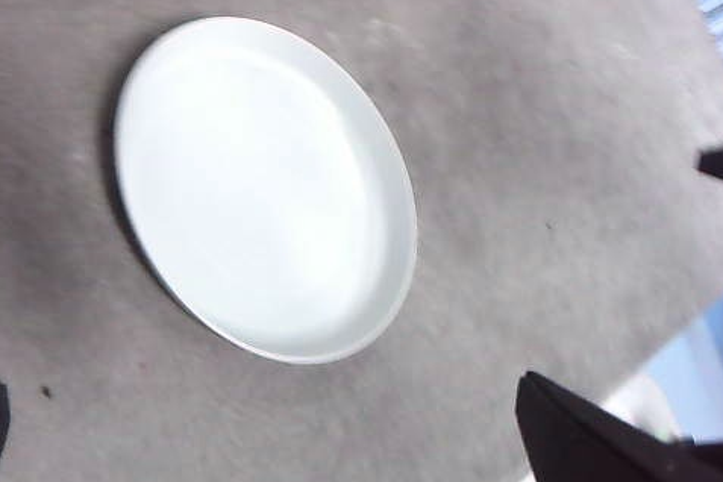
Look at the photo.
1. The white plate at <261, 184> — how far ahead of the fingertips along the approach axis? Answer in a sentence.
Counting only the direction the gripper points, the white plate at <261, 184> is ahead of the jaw tips by 9.8 in.
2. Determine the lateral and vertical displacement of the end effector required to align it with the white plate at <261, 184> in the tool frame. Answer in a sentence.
The sideways and vertical offset from the gripper's axis to the white plate at <261, 184> is 0.1 in left and 1.4 in down.
